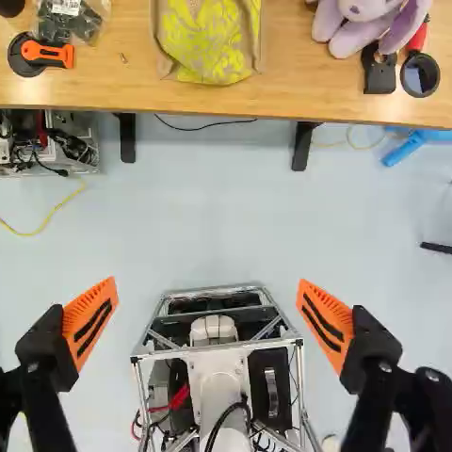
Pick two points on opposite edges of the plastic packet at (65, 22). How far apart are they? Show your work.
Real size ≈ 13.9 cm
Endpoints: (37, 22), (104, 22)
Apparent size = 104 - 37 = 67 px
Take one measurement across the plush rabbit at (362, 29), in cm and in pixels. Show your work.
Real size ≈ 17.6 cm
Endpoints: (313, 29), (417, 29)
Apparent size = 417 - 313 = 104 px
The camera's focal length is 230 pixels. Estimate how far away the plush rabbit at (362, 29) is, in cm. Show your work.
Distance from the camera = focal length * real size / apparent size = 230 * 17.6 / 104 = 38.9 cm
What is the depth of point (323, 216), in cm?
122.6
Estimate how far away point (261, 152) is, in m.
1.19
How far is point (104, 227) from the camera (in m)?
1.22
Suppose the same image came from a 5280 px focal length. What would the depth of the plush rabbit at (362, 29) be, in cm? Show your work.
Distance from the camera = focal length * real size / apparent size = 5280 * 17.6 / 104 = 893.5 cm
